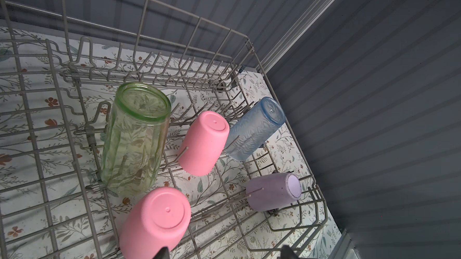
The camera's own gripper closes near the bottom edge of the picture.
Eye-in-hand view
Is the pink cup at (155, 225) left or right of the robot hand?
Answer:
left
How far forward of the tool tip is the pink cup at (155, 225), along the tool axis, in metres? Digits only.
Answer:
0.077
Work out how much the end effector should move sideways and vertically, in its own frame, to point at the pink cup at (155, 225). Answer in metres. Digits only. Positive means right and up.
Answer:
[-0.072, -0.060]
